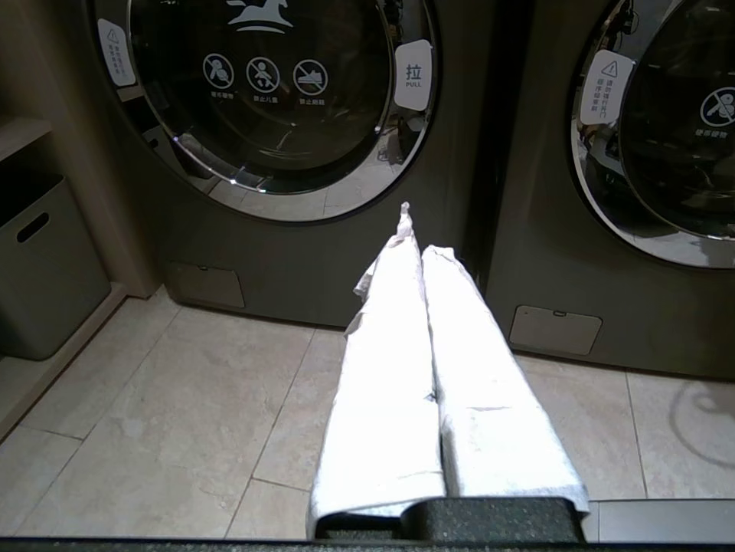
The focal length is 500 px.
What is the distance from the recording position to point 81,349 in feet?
3.620

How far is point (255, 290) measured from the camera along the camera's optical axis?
43.10 inches

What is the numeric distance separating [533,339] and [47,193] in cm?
99.5

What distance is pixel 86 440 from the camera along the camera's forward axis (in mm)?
937

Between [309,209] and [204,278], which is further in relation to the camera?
[204,278]

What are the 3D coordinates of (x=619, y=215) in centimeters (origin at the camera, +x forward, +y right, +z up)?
(79.2, 40.2, 9.6)

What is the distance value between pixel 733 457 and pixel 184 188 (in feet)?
3.694

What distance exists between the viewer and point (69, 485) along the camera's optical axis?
2.856 ft

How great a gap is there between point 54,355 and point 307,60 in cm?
79.3

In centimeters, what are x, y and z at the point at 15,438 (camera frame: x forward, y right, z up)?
(94.0, -66.8, -30.7)

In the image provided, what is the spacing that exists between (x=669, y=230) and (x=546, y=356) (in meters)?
0.380

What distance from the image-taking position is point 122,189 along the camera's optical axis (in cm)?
103.2

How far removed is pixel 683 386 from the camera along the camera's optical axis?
99.6cm

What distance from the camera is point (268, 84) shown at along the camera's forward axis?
798 millimetres

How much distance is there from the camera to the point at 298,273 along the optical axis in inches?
40.90

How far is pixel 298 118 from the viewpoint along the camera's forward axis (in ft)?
2.709

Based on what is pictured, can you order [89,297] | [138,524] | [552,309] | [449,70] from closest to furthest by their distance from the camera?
[449,70]
[138,524]
[552,309]
[89,297]

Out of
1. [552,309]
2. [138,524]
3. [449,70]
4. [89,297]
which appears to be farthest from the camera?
[89,297]

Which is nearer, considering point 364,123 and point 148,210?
point 364,123

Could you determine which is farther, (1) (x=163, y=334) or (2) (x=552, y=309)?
(1) (x=163, y=334)

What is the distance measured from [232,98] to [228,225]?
0.260 metres

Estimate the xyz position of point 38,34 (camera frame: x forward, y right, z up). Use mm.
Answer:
(813, -534, 392)

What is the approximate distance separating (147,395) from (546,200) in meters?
0.852
